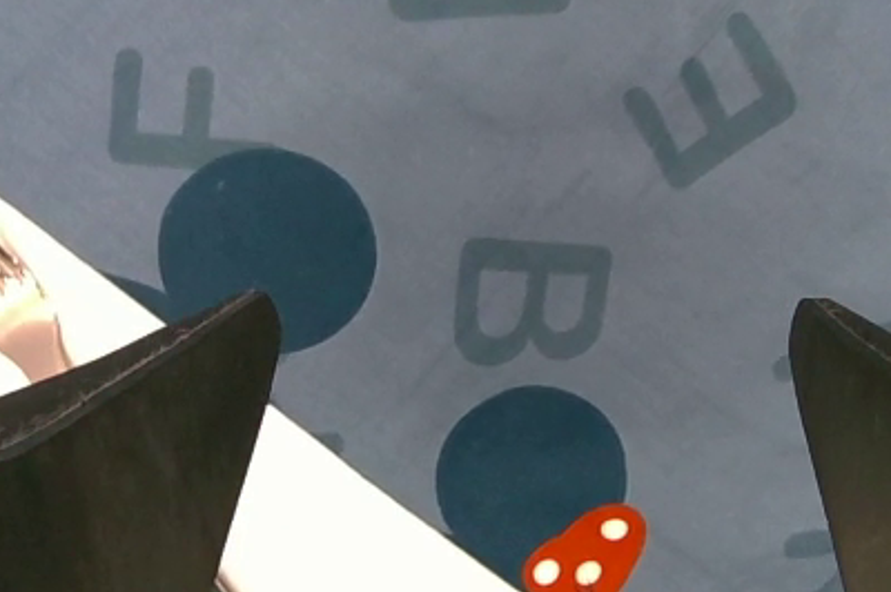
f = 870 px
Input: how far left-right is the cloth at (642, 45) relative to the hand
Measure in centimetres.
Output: 3.2 cm to the right
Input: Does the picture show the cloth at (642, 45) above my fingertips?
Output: yes
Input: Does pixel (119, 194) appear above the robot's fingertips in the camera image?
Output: yes
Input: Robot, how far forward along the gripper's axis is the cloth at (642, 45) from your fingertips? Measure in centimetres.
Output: about 16.0 cm
